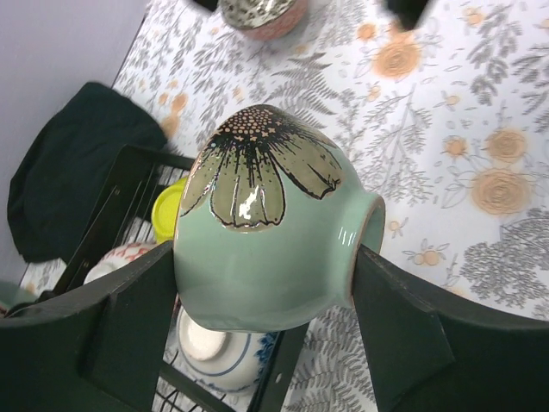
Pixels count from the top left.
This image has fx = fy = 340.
Measured from the camera, is point x=400, y=215 farther than point x=243, y=283?
Answer:
yes
What's the length of the vector from point x=243, y=283 to point x=508, y=204 in m?
Answer:
0.255
Can you measure point x=246, y=390 to point x=191, y=232 in m?
Answer:
0.211
Please tell me the depth of point x=508, y=204 as seen from the camera. Answer in m.
Answer:
0.277
Depth order question: does point x=191, y=232 come after point x=184, y=98 going away from the camera?
Answer:
no
How far off is point x=246, y=390 from whoever took this picture in m?
Answer:
0.279
Can you measure point x=184, y=98 to point x=461, y=262 in m?
Answer:
0.408
